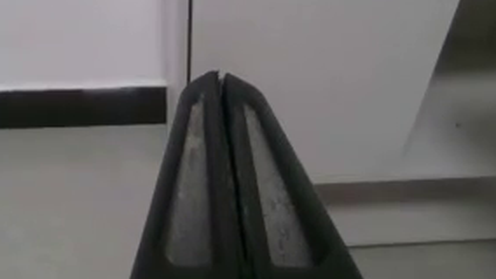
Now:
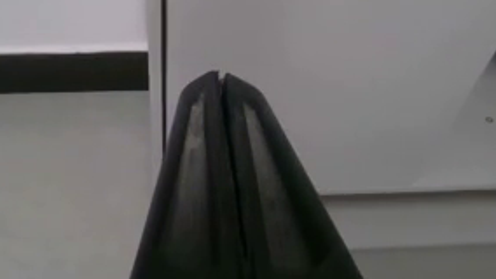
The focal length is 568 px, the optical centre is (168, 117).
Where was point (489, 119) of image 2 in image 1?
[454, 124]
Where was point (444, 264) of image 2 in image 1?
[430, 256]
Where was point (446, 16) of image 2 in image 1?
[400, 15]
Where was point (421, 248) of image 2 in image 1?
[409, 244]
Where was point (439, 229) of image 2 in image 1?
[423, 226]
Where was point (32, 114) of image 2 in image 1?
[64, 142]
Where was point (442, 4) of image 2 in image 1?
[397, 5]
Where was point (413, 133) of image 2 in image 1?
[388, 120]
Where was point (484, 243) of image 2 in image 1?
[464, 238]
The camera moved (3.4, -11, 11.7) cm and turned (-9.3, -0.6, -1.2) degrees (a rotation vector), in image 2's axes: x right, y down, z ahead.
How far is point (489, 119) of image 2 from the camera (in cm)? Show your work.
In image 1: (454, 124)
Lens distortion: too large to triangulate
Estimated depth ≈ 64.1 cm
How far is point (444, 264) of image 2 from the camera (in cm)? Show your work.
In image 1: (430, 256)
Lens distortion: small
Corrected for the turn = (430, 256) rotated by (9.3, 0.6, 1.2) degrees = (428, 167)
Shift in y = 167 - 264 = -97 px
Pixels from centre = 167 - 117 = 50 px
Depth = (focal length × move down - pixels from centre × move ahead) / shift = (568 × (-11) - 50 × 11.7) / (-97) = (-6248 - 585) / (-97) = -6833 / (-97) = 70.4 cm
